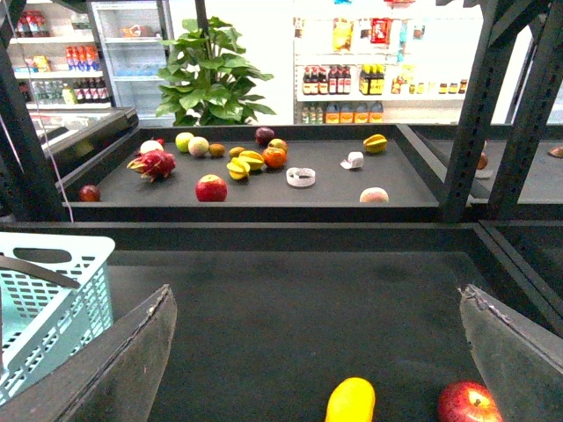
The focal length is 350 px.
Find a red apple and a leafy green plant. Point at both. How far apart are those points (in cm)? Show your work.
Red apple: at (209, 186), depth ≈ 102.2 cm
Leafy green plant: at (208, 94), depth ≈ 222.8 cm
Gap in the image plane ≈ 73.5 cm
Depth gap = 222.8 − 102.2 = 120.6 cm
Total distance = √(gap in the image plane² + depth gap²) = √(73.5² + 120.6²) = 141.2 cm
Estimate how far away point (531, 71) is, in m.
0.690
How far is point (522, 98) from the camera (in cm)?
72.2
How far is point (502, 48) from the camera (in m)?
0.634
